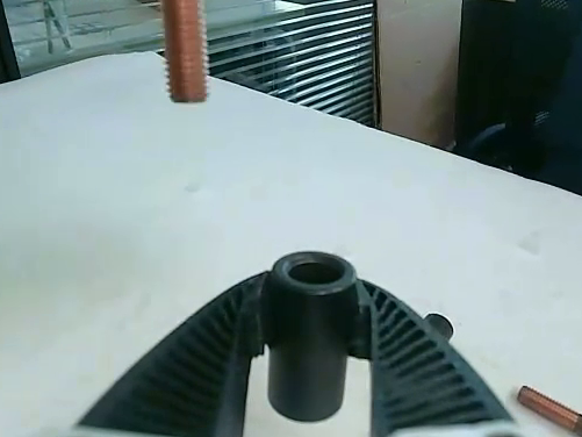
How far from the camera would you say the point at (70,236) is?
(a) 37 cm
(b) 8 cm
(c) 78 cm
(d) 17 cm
a

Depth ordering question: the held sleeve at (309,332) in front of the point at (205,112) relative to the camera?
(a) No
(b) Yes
b

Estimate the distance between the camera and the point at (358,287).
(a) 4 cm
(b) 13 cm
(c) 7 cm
b

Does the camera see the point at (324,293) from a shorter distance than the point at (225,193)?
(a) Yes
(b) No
a

